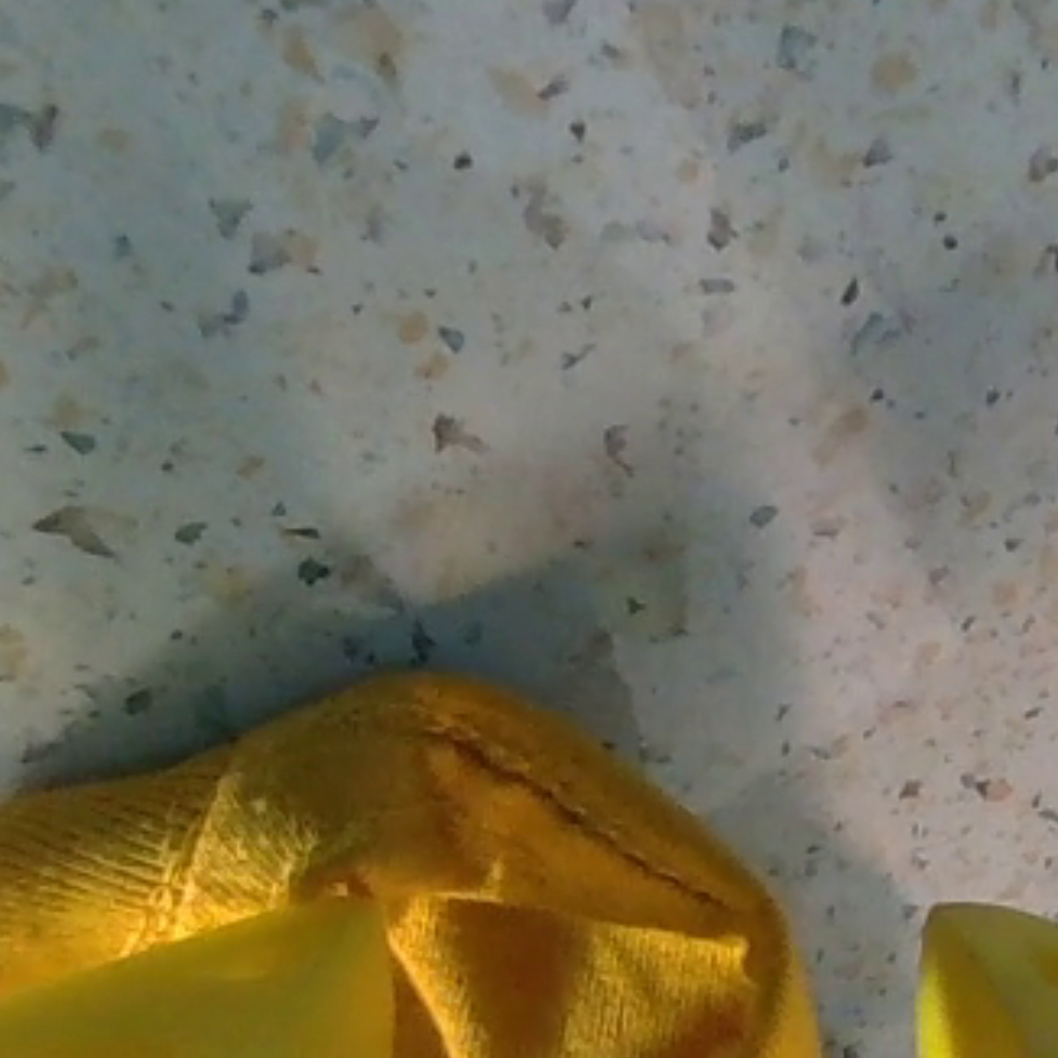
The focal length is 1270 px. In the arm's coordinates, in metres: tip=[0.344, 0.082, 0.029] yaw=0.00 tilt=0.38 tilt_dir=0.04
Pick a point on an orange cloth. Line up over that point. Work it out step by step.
Orange cloth: pixel (540, 926)
Going straight down, the gripper lands at: (647, 953)
Gap right in the image ≈ -0.007 m
Gap up in the image ≈ 0.002 m
Image right, in the arm's axes = (cos(yaw), sin(yaw)) = (cos(0.00), sin(0.00)) = (1.000, 0.000)
Image up, in the arm's axes = (-sin(yaw), cos(yaw)) = (0.000, 1.000)
Move = gap right * image right + gap up * image up = -0.007 * (1.000, 0.000) + 0.002 * (0.000, 1.000) = (-0.007, 0.002) m
Goal = tip + move = (0.344, 0.082) + (-0.007, 0.002) = (0.337, 0.084) m
Distance to move = sqrt((-0.007)^2 + 0.002^2) = 0.007 m
Lined up to begin with (within 0.02 m)? 0.007 < 0.02, so yes
